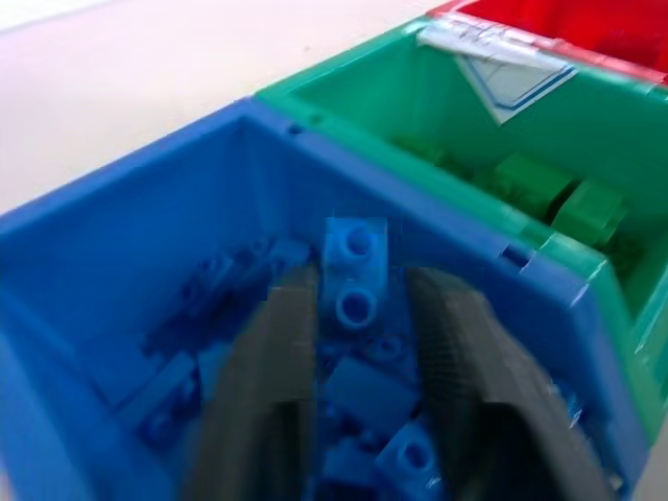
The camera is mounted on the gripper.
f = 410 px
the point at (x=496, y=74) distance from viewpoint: 21 centimeters
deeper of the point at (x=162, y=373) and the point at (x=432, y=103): the point at (x=432, y=103)
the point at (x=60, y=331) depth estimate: 15 centimeters
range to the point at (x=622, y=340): 11 centimeters
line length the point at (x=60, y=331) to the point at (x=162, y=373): 4 centimeters
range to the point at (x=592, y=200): 20 centimeters
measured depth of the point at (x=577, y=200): 20 centimeters
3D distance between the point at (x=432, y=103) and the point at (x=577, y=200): 10 centimeters
